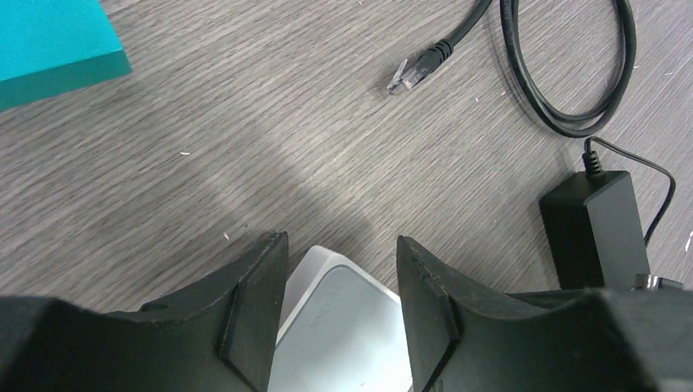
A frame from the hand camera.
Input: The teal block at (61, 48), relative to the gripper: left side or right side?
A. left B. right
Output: A
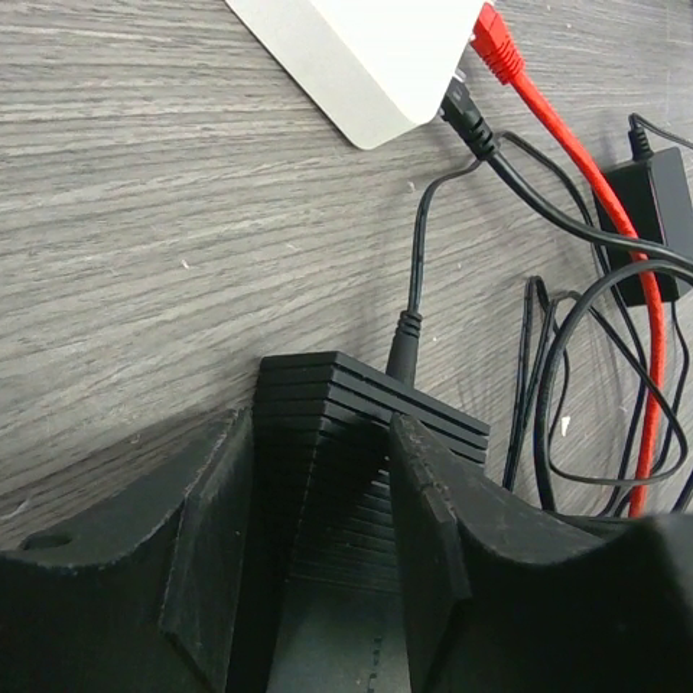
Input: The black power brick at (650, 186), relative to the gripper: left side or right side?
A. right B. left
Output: A
